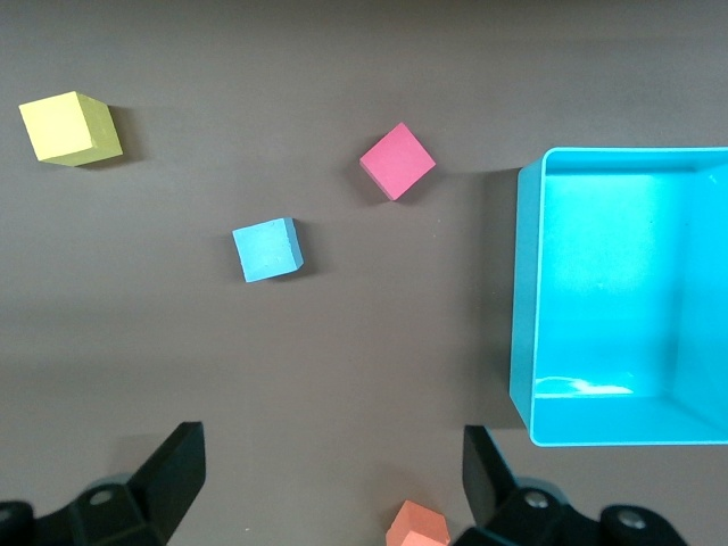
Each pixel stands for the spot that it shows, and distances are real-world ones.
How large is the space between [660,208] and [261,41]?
52.7cm

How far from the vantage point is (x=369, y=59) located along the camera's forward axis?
1.701 feet

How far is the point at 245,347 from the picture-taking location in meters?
0.569

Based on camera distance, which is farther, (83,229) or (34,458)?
(34,458)

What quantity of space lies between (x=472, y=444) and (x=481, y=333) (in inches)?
17.75

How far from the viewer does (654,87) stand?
1.730 ft

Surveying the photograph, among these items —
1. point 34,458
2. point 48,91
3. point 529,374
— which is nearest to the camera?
point 529,374

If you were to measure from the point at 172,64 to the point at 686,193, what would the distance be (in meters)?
0.645

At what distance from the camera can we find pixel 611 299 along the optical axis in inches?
22.03

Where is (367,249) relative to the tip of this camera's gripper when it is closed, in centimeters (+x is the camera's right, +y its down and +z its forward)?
(1.2, -9.1, 38.8)

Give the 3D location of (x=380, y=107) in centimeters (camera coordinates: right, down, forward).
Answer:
(1.6, -20.1, 52.7)

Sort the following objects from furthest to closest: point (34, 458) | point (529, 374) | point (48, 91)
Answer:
point (34, 458) → point (48, 91) → point (529, 374)

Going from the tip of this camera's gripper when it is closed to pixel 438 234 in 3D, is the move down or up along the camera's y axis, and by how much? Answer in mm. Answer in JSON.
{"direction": "up", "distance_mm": 109}

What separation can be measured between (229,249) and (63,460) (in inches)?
14.61

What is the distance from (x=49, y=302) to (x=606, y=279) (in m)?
0.711

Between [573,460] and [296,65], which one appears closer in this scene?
[296,65]

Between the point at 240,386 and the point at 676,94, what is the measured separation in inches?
25.75

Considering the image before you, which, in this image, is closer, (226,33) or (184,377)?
(226,33)

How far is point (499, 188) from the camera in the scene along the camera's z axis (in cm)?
54.2

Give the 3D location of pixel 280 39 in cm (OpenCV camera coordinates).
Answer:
(-10.2, -27.7, 51.4)

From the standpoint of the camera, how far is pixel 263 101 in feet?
1.720

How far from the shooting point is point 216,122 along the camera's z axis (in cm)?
52.7

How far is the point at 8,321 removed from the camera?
0.560m

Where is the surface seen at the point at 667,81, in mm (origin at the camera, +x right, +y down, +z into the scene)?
(363, -234, 527)

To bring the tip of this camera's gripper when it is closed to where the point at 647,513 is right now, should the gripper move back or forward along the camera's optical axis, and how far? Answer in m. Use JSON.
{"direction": "back", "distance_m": 0.067}

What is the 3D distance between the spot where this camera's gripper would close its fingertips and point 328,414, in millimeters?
440

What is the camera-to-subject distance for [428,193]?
54.2 centimetres
